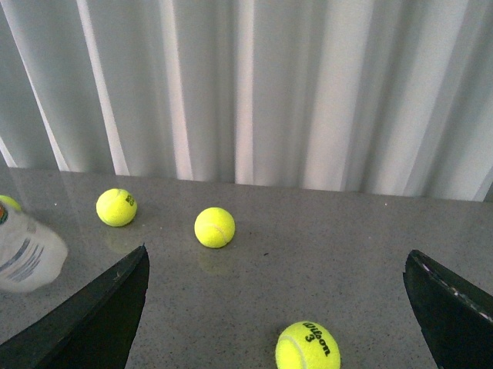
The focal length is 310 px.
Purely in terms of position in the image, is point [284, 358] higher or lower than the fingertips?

Point [284, 358] is lower in the image.

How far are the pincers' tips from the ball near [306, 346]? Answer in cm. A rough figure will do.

The ball near [306, 346] sits 25 centimetres from the gripper's fingertips.

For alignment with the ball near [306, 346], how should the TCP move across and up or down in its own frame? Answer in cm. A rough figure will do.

Aligning the claw with the ball near [306, 346] in gripper coordinates takes 5 centimetres right and 22 centimetres down.

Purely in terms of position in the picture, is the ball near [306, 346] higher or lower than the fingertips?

In the picture, the ball near [306, 346] appears lower than the fingertips.

